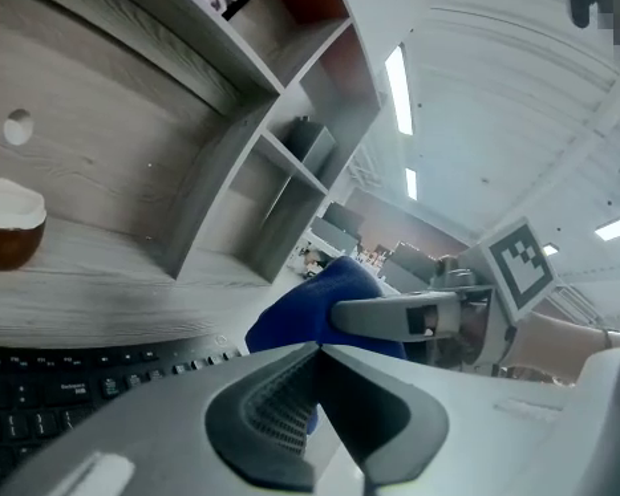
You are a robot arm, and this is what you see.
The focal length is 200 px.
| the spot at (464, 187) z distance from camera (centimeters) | 295.1 |
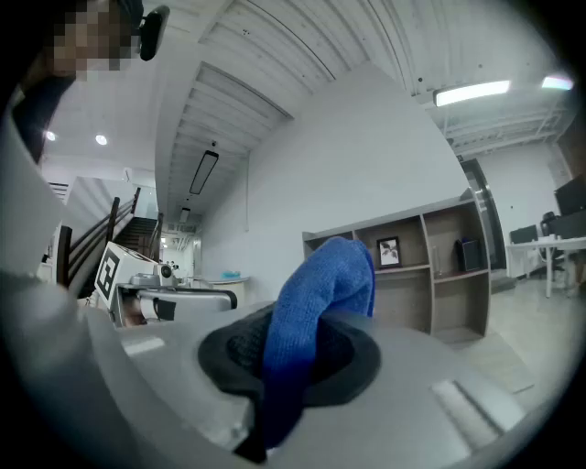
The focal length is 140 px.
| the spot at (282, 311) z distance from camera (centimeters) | 7.3 |
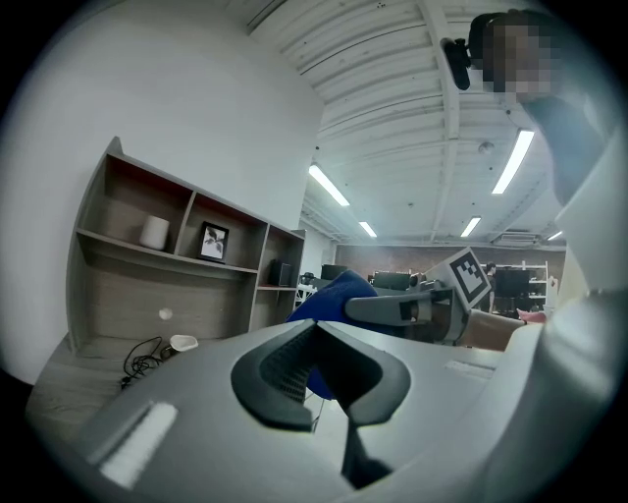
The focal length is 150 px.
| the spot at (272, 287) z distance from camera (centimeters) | 64.6 |
